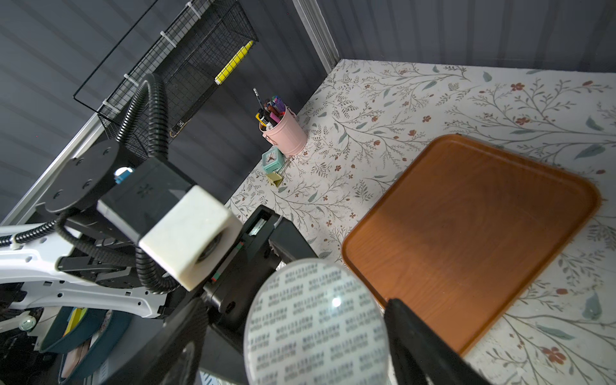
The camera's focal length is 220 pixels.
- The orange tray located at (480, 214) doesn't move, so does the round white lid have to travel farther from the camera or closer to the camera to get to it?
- Farther
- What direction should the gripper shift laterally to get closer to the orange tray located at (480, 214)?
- Right
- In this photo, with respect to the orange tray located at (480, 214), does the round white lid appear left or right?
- Left
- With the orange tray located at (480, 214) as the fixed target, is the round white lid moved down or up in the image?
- Up
